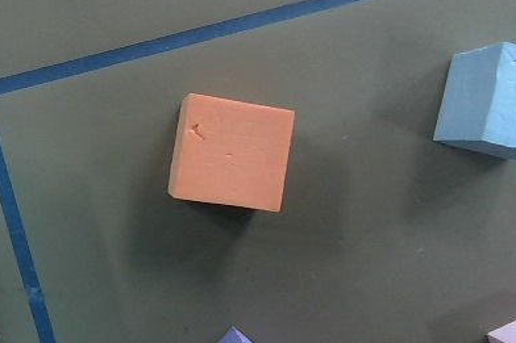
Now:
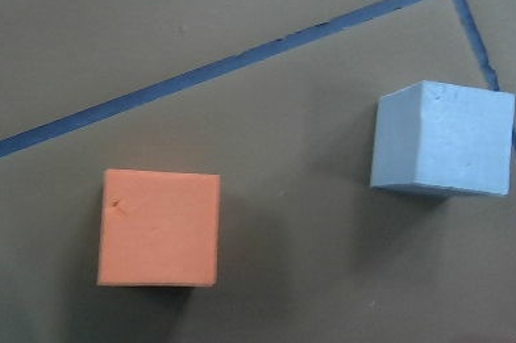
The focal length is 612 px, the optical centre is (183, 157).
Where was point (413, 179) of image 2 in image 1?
[480, 136]
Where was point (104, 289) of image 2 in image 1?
[173, 204]
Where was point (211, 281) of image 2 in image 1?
[277, 209]
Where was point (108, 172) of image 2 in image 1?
[190, 97]
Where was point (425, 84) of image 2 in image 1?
[505, 46]
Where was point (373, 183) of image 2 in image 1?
[436, 137]
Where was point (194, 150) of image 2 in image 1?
[267, 86]
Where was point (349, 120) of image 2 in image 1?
[421, 73]
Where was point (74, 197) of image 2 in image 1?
[150, 118]
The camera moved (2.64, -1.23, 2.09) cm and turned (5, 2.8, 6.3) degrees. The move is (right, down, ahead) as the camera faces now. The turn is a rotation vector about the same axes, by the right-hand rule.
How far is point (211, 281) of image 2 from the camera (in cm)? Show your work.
In image 1: (277, 209)
Lens distortion: small
Corrected for the turn = (277, 209) rotated by (-5, -2.8, -6.3) degrees = (256, 254)
Disparity in x = 256 - 211 = 45 px
Pixels from centre = 256 - 183 = 73 px
Depth = (focal length * move right - pixels from centre * move ahead) / disparity = (612 * 2.64 - 73 * 2.09) / 45 = (1615.68 - 152.57) / 45 = 1463.11 / 45 = 32.5 cm
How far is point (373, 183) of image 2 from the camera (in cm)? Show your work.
In image 1: (436, 137)
Lens distortion: small
Corrected for the turn = (436, 137) rotated by (-5, -2.8, -6.3) degrees = (401, 165)
Disparity in x = 401 - 373 = 28 px
Pixels from centre = 401 - 183 = 218 px
Depth = (focal length * move right - pixels from centre * move ahead) / disparity = (612 * 2.64 - 218 * 2.09) / 28 = (1615.68 - 455.62) / 28 = 1160.06 / 28 = 41.4 cm
